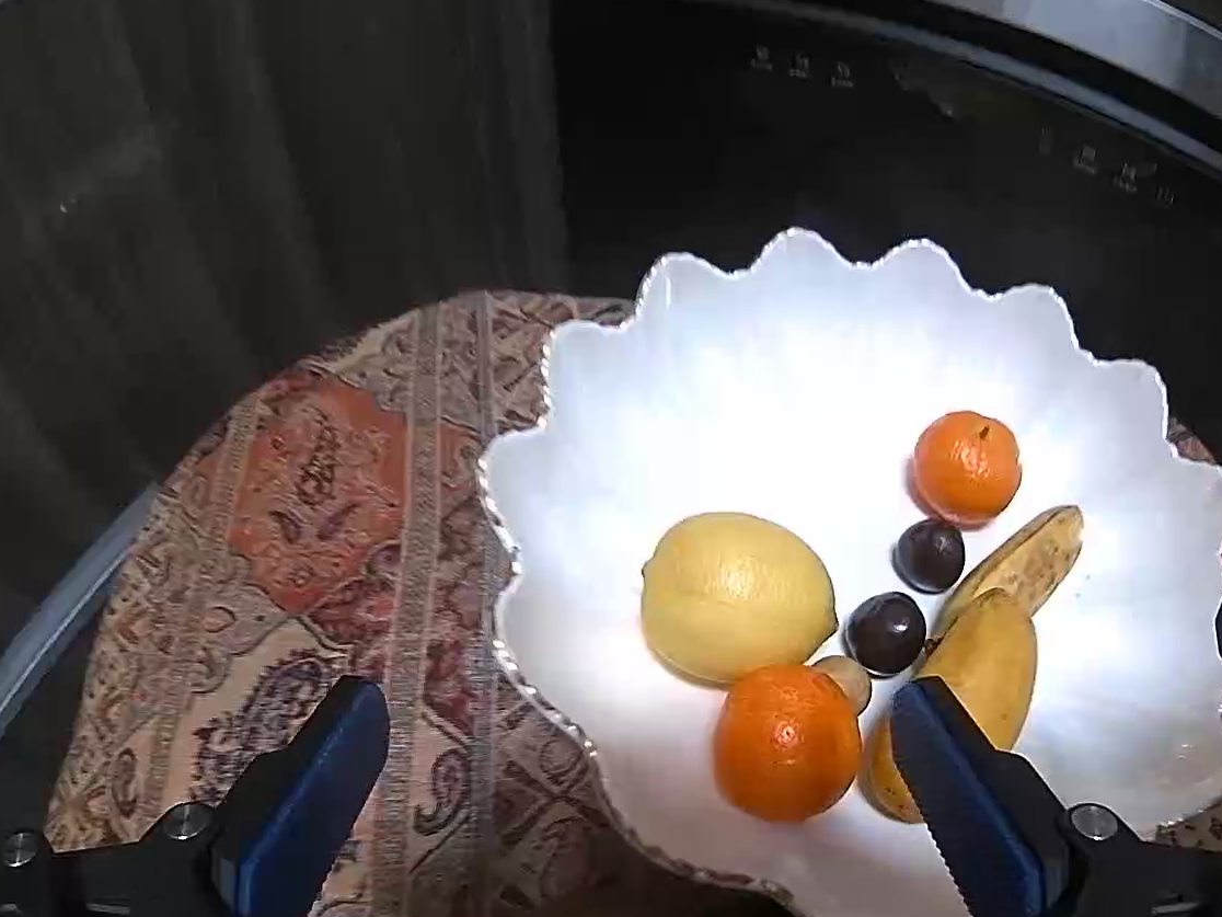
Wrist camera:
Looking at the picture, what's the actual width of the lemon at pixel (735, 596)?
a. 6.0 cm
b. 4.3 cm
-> a. 6.0 cm
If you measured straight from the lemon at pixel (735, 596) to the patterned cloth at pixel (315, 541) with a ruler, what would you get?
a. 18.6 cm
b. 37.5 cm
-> a. 18.6 cm
